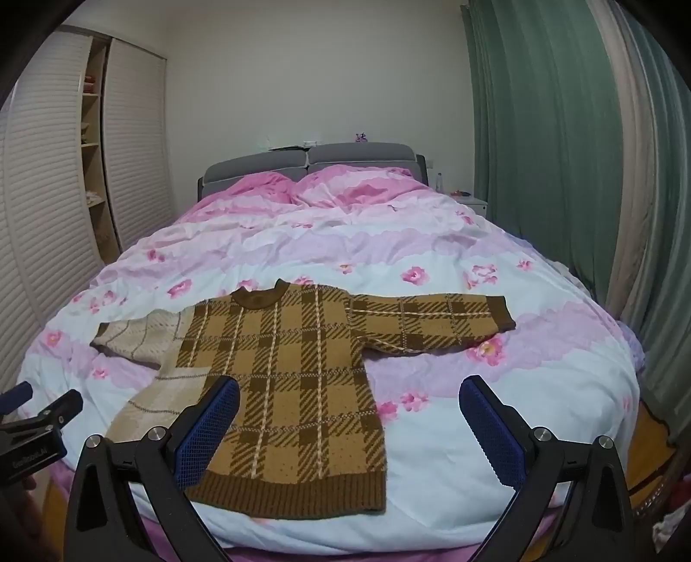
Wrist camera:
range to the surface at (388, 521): 7 in.
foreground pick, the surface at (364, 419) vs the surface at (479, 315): The surface at (364, 419).
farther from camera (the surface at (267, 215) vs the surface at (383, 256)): The surface at (267, 215).
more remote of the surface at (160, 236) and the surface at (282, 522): The surface at (160, 236).
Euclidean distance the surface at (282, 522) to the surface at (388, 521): 4 in.
